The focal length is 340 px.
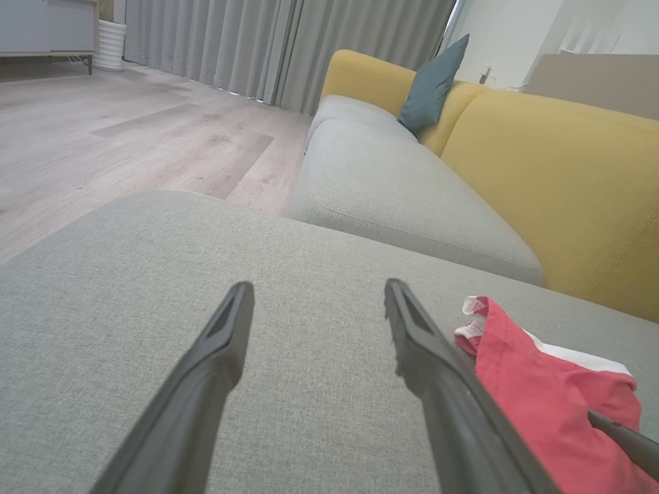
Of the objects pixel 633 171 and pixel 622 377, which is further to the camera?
pixel 633 171

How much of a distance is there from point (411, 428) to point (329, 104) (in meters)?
2.040

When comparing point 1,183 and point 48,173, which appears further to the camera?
point 48,173

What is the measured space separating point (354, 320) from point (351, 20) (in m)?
3.674

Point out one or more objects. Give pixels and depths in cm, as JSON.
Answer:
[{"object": "teal pillow", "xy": [430, 86], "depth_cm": 179.3}, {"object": "garment", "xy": [537, 405], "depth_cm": 21.5}]

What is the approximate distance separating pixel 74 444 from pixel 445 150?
5.503 feet

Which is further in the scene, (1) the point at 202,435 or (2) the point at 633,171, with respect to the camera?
(2) the point at 633,171

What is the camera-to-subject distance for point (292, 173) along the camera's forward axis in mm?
1813

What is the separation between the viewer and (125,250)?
314mm

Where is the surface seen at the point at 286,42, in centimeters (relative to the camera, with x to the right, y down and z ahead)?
(-41.7, -199.1, 329.6)

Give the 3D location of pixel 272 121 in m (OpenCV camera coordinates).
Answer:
(-0.466, -1.029, 2.783)

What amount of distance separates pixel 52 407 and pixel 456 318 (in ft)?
1.114

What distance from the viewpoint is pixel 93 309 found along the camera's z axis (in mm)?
242

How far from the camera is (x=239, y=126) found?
234.7 centimetres

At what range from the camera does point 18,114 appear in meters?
1.425

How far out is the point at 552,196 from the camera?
32.64 inches

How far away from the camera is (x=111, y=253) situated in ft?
1.005

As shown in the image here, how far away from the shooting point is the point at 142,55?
3336 millimetres
